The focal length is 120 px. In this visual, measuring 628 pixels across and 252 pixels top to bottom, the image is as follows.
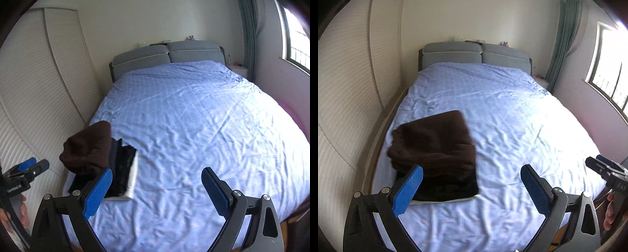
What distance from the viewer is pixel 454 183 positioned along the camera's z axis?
0.377 meters

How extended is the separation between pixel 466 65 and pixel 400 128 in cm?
138.3

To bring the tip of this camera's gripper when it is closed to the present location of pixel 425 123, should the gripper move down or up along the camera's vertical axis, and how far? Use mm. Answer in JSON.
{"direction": "up", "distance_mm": 61}

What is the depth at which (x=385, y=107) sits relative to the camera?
1.332 metres

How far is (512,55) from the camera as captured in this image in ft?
5.256

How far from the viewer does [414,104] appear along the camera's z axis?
85.2cm

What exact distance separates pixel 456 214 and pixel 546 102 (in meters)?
1.334

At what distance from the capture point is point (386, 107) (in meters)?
1.371

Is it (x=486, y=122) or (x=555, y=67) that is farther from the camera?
(x=555, y=67)

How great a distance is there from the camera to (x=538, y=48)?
1.679 metres

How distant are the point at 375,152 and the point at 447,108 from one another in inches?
39.91

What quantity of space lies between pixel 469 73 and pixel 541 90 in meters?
0.965

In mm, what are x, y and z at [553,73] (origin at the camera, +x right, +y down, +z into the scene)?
(1656, -1161, 1757)

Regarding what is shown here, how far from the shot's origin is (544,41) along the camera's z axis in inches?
60.87

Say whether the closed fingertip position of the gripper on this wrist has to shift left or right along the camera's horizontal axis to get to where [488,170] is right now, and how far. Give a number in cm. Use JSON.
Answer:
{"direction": "right", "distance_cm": 8.1}

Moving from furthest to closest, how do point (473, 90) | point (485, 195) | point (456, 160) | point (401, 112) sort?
point (473, 90)
point (401, 112)
point (485, 195)
point (456, 160)

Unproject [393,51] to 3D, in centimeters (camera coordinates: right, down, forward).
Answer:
(-121.5, -125.0, 126.6)

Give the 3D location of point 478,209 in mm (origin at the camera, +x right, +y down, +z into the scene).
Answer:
(29, 313, 403)

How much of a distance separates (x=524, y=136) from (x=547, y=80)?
2201 mm

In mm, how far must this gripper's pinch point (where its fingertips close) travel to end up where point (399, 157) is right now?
282

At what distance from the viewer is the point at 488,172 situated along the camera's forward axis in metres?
0.522

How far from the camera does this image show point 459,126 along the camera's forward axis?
0.375 m

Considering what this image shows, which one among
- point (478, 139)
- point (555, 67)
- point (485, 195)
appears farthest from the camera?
point (555, 67)

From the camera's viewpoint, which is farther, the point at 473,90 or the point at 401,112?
the point at 473,90

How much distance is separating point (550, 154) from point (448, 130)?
0.631 meters

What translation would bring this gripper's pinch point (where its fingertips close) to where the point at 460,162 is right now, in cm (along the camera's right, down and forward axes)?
(-2.5, 4.6, 17.1)

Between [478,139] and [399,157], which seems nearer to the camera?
[399,157]
